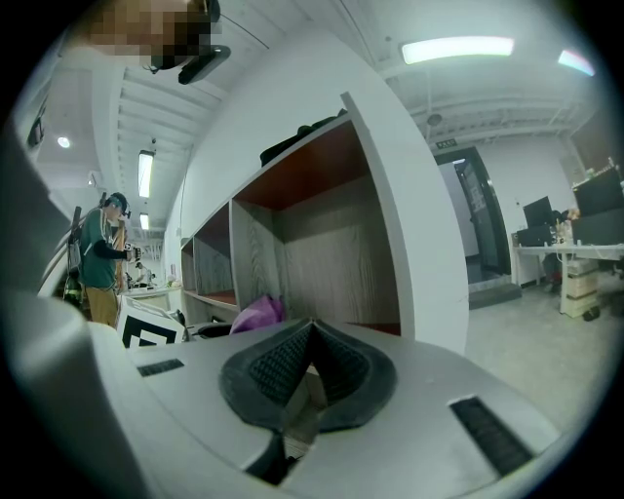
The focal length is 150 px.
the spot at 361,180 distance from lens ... 0.256 meters
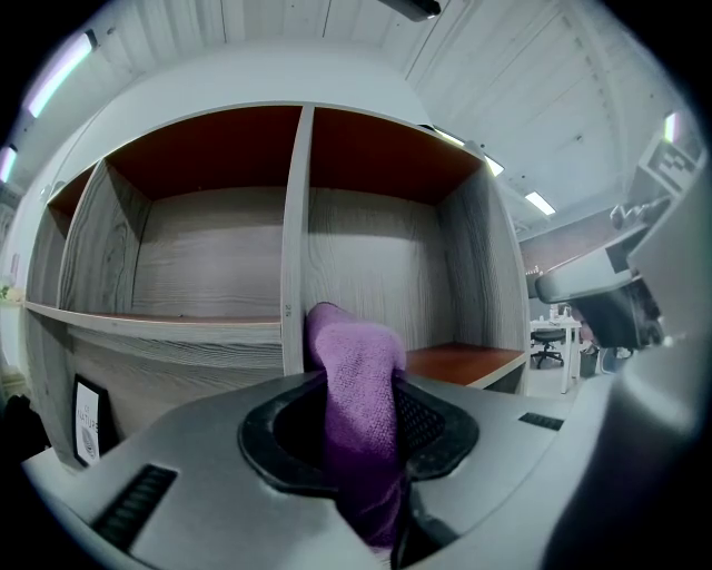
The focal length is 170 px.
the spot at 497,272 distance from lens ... 0.191 meters
